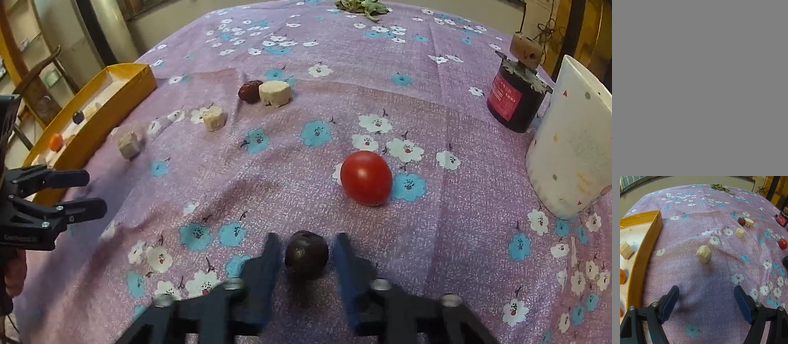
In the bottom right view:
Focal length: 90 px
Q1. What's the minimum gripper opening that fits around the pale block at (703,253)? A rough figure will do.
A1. about 24 mm

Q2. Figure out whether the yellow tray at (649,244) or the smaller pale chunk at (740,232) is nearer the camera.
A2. the yellow tray

